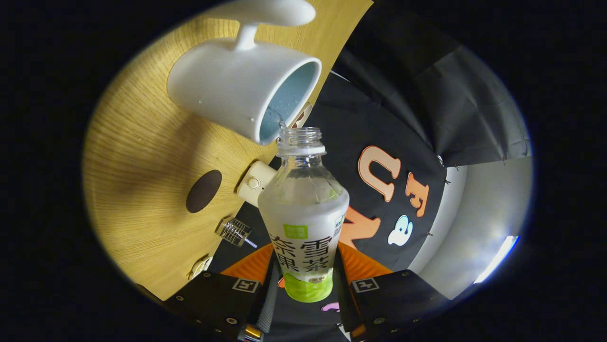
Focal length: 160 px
> distance the button @ [254, 182] and the point at [347, 64]
I need it in centimetres. Roughly is fine. Write numbers in words.
Eighty-nine centimetres.
> depth of the button @ [254, 182]
I need it in centimetres. Roughly is fine. Write numbers in words.
Thirty-nine centimetres.
> The point at [403, 253] vs the point at [347, 64]: how much deeper into the scene is the first (centimetres)? Roughly is fine. Write numbers in words.
Seventeen centimetres.
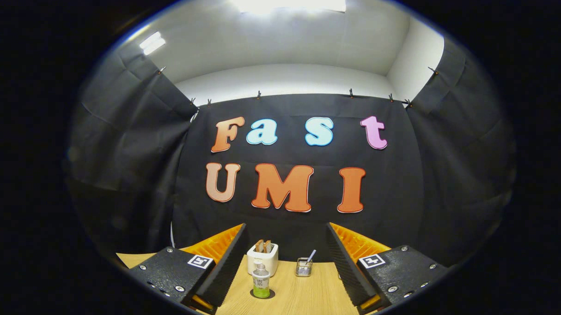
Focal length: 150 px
> distance the point at [300, 93] and the white toaster @ [262, 259]
I need it in centimetres. Roughly is fine. Write numbers in words.
One hundred thirty-seven centimetres.
> depth of the point at [300, 93]
I need it in centimetres. Roughly is fine. Write numbers in words.
One hundred twenty-two centimetres.
> The point at [226, 103] vs the white toaster @ [262, 259]: how much deeper into the scene is the first (centimetres)? Roughly is fine. Write numbers in words.
Ninety-one centimetres.
